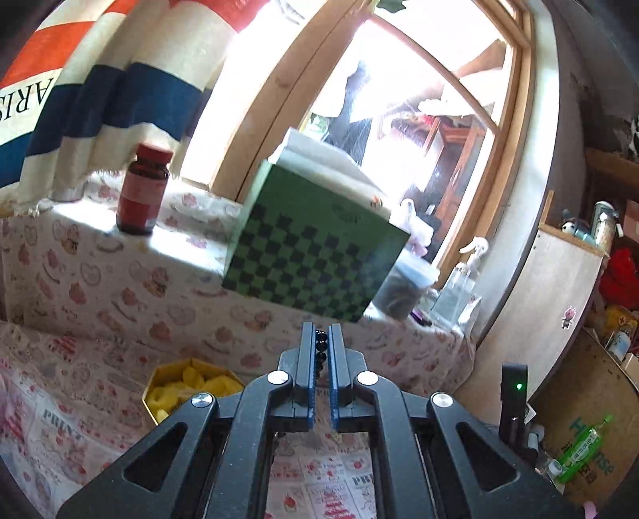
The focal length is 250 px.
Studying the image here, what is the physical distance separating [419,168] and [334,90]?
0.655 m

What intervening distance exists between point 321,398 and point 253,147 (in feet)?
1.368

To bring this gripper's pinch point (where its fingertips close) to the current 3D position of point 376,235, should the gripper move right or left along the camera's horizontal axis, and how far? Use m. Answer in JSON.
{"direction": "right", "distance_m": 0.064}

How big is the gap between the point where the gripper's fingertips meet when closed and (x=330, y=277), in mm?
140

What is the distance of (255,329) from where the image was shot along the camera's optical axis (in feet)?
0.982

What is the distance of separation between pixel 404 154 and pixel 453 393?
950mm

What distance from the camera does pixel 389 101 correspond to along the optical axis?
2.516 ft

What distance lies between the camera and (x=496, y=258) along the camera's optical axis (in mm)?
518

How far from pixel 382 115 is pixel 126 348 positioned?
102.5 cm

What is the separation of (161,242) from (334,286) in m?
0.213

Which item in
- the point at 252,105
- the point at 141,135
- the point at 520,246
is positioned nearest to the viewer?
the point at 141,135

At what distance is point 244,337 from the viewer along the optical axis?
0.987ft

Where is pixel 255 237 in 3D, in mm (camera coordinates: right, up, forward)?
(-59, 28, 225)

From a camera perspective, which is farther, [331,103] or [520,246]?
[331,103]

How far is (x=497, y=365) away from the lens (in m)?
0.433

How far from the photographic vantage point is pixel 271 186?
20.8 cm

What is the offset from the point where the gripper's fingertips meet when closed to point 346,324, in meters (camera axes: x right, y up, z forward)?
(0.040, -0.046, 0.206)

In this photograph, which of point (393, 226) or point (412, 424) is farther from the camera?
point (393, 226)

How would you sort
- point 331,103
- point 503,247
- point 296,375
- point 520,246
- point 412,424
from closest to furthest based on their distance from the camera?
point 412,424, point 296,375, point 520,246, point 503,247, point 331,103

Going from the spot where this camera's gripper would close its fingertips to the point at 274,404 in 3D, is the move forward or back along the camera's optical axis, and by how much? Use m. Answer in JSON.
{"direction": "back", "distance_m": 0.059}

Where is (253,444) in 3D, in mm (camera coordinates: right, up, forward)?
(-17, -46, 49)

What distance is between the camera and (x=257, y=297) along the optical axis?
25.5 centimetres

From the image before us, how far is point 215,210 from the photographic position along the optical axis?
0.333 m

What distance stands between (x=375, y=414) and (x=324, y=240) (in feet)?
0.636

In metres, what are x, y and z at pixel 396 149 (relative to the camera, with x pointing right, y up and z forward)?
(0.341, 0.510, 0.935)

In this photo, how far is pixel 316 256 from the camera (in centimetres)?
25.1

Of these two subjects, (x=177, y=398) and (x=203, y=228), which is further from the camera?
(x=203, y=228)
